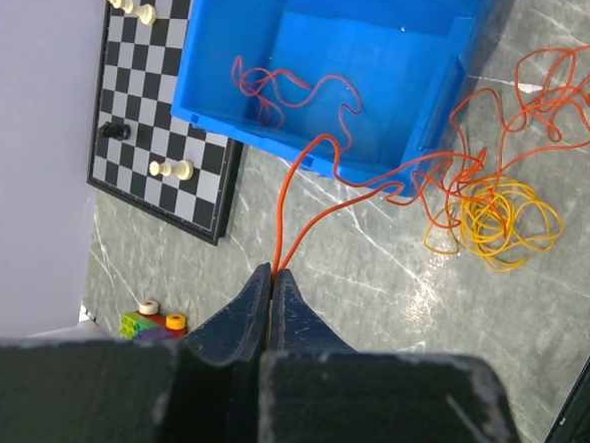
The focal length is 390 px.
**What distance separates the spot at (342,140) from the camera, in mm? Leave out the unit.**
410

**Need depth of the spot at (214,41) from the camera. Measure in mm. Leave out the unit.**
388

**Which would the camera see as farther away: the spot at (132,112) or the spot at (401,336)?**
spot at (132,112)

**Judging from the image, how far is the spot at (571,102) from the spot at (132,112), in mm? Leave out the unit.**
531

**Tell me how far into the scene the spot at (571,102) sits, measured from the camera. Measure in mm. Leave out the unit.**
302

